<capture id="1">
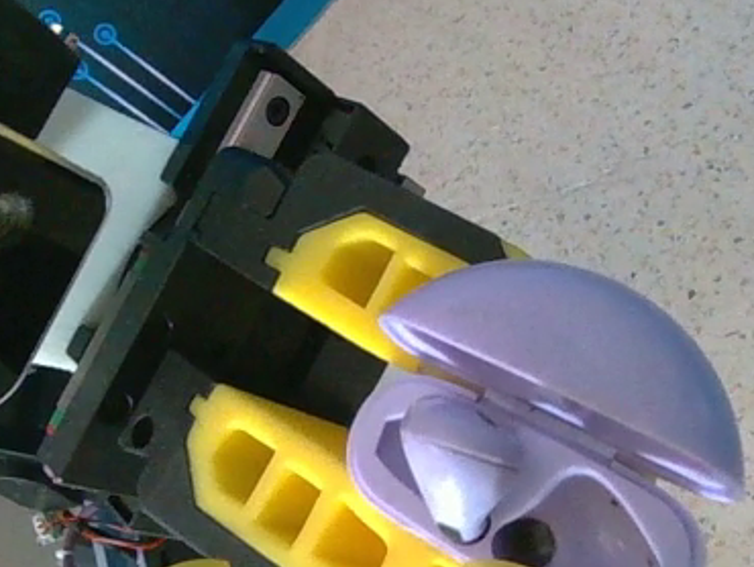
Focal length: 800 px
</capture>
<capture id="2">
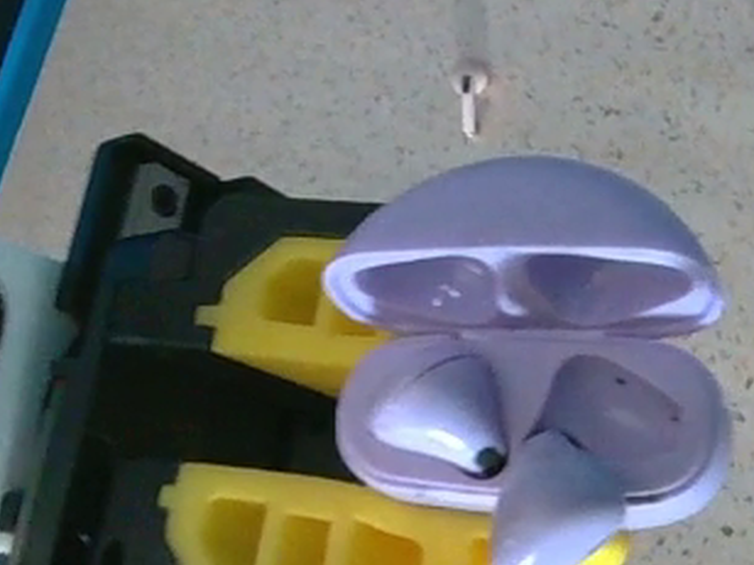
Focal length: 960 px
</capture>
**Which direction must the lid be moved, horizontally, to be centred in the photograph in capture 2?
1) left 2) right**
1

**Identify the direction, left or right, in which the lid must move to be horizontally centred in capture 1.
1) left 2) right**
1

